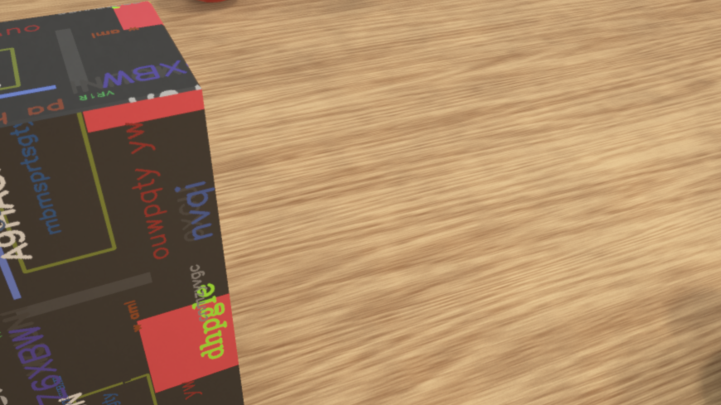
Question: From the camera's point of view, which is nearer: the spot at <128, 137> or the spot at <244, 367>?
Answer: Closer: the spot at <128, 137>

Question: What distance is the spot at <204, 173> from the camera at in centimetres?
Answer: About 21.8 cm from the camera.

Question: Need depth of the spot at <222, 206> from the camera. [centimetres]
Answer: The depth is 42.9 cm.

